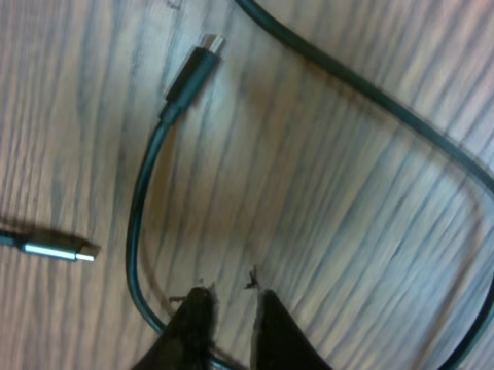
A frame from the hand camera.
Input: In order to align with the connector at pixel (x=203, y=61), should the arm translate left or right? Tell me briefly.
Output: It's left for the connector at pixel (x=203, y=61).
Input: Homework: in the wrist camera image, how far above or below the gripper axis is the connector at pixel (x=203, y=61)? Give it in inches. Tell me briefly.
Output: Moving 2.4 inches up aligns it.
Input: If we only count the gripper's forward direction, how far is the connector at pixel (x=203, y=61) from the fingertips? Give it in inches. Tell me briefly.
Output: About 2.3 inches along the axis.
